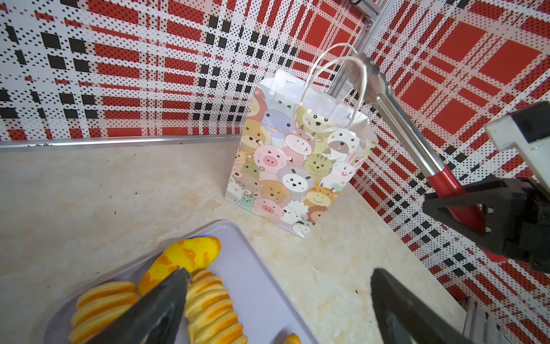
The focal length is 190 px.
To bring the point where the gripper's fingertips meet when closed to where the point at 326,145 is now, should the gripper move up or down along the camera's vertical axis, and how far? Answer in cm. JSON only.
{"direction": "up", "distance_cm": 8.8}

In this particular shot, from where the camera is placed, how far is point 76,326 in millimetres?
216

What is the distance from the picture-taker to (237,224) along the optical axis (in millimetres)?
419

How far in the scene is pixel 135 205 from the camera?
36.1 cm

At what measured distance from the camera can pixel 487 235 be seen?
0.215 metres

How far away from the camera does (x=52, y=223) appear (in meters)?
0.293

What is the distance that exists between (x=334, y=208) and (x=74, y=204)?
0.576 metres

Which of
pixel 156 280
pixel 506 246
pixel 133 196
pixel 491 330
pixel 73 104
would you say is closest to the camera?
pixel 506 246

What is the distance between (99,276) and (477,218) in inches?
19.80

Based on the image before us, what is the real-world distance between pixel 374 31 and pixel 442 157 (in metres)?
0.439

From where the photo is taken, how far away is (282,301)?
1.143 feet

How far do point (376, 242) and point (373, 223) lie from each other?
6.9 cm

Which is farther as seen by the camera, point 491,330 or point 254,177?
point 491,330

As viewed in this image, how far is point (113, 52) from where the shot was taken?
371 millimetres

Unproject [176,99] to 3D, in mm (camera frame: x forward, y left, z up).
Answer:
(502, 267, 172)

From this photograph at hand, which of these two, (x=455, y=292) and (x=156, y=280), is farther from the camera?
(x=455, y=292)

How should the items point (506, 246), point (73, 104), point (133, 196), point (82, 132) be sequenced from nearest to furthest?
1. point (506, 246)
2. point (133, 196)
3. point (73, 104)
4. point (82, 132)

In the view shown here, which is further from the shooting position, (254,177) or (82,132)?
(82,132)

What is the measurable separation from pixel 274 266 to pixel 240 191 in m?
0.158

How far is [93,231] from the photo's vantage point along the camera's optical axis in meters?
0.307

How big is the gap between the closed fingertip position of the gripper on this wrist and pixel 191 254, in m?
0.262

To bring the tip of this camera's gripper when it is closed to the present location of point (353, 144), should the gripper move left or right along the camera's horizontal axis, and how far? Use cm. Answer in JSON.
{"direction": "right", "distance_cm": 12.0}

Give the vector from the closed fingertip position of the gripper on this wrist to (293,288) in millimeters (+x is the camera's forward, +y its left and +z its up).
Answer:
(281, -28, -164)

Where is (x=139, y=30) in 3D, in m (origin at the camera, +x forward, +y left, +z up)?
(0.370, 0.268, 0.250)

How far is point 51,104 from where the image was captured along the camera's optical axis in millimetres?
377

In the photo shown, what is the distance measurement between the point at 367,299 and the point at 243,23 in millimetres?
653

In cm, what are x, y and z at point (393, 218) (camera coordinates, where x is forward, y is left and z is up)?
(69.5, -41.0, -16.2)
